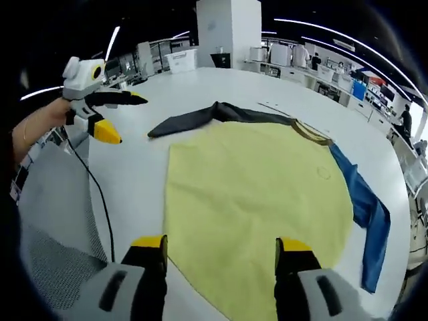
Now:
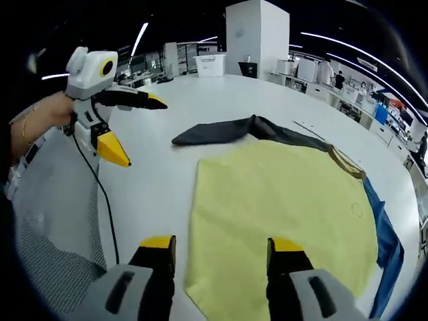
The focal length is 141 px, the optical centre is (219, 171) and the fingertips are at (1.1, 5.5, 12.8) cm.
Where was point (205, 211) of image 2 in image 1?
[177, 185]
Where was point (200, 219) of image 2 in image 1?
[173, 191]
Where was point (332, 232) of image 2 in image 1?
[299, 196]
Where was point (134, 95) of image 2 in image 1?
[119, 95]
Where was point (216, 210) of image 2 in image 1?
[187, 184]
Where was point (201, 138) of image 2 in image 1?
[172, 128]
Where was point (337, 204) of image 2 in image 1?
[301, 169]
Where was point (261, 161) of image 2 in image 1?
[223, 139]
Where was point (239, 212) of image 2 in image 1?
[207, 185]
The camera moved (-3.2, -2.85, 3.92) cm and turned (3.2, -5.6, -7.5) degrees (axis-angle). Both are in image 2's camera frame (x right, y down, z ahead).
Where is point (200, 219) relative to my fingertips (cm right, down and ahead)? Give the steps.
Match in image 1: (173, 191)
Lens distortion: small
Without the rotation = (173, 191) rotated by (-3.2, 5.6, 7.5) degrees = (185, 193)
Parallax in y = 193 - 219 = -26 px
Pixels from centre = 193 - 171 = 22 px
Depth = (focal length * move down - pixels from centre * move ahead) / parallax = (141 * (-2.85) - 22 * 3.92) / (-26) = (-401.85 - 86.24) / (-26) = -488.09 / (-26) = 18.8 cm
Right of the camera: about -2.7 cm
Down from the camera: about 6.7 cm
From the fingertips = (right, down, depth) - fingertips = (-2.7, 6.7, 18.8) - (1.1, 5.5, 12.8) = (-3.8, 1.2, 6.0) cm
Between the fingers? no
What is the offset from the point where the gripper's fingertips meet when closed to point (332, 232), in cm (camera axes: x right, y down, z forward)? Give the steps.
Match in image 1: (299, 196)
Lens distortion: too large to triangulate
Depth by eye: about 14.6 cm
Right of the camera: about 17.0 cm
Down from the camera: about 9.2 cm
From the fingertips = (right, down, depth) - fingertips = (17.0, 9.2, 14.6) - (1.1, 5.5, 12.8) = (15.9, 3.7, 1.8) cm
Between the fingers? no
